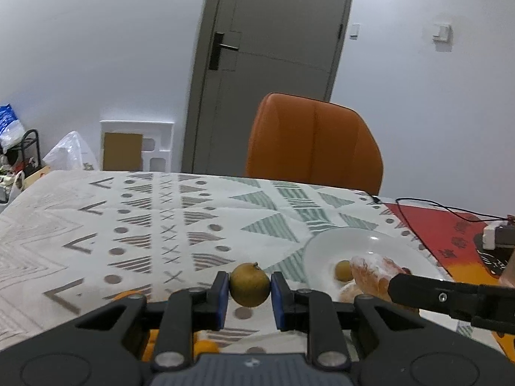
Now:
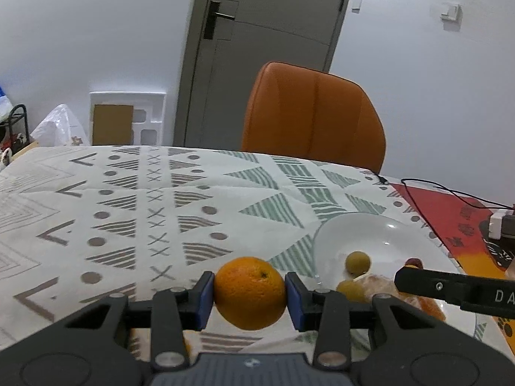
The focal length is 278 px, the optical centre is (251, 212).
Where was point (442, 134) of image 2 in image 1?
[438, 154]
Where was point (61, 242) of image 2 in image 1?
[85, 250]
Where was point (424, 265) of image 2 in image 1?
[412, 273]
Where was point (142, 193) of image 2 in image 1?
[155, 213]
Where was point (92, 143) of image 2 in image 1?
[104, 169]
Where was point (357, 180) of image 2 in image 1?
[351, 201]
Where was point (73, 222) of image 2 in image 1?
[95, 235]
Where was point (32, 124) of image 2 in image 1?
[44, 149]
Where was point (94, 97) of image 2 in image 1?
[104, 125]
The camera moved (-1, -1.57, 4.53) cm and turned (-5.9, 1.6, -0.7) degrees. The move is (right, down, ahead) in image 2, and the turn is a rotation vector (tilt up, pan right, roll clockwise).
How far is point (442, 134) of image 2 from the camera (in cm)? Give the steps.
Same point in image 1: (438, 154)
Lens distortion: too large to triangulate
Depth ≈ 83.4 cm
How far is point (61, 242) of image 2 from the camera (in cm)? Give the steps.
Same point in image 1: (85, 250)
Lens distortion: too large to triangulate
Depth ≈ 22.5 cm
